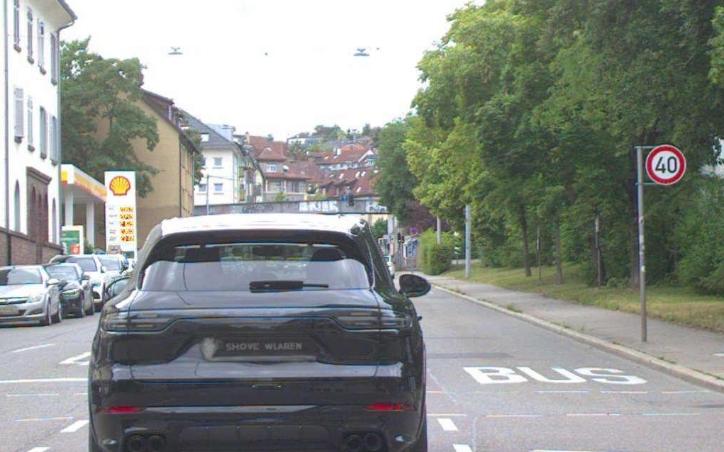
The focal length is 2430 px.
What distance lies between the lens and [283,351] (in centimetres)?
1326

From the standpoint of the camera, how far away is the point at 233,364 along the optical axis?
43.3 ft

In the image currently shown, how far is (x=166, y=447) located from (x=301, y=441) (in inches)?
34.0

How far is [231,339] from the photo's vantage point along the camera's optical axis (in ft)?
43.3

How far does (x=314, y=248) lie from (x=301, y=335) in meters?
0.50

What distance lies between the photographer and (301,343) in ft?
43.2

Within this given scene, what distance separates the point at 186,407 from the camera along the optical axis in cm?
1315

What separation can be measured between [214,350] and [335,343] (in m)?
0.73

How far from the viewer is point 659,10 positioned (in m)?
43.0

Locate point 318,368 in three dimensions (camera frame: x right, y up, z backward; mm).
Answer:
(-239, -764, -13165)

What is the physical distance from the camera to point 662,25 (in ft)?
135

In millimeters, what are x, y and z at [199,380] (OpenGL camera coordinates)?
(-881, -832, -13191)

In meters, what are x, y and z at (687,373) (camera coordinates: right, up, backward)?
(3.99, -1.79, -29.76)

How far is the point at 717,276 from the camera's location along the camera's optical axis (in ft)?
190

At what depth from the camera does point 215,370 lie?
13233 millimetres
